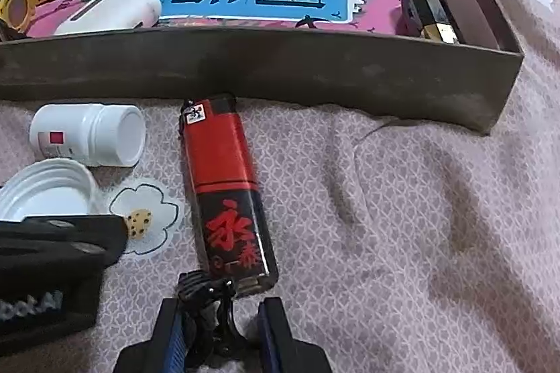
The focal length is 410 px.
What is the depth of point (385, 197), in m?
0.137
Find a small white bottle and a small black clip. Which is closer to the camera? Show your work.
Small white bottle: pixel (92, 133), depth: about 15.2 cm
Small black clip: pixel (203, 297), depth: about 11.8 cm
Comparison: 11.8 < 15.2
Closer: small black clip
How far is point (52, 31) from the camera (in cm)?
22.7
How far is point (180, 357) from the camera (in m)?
0.104
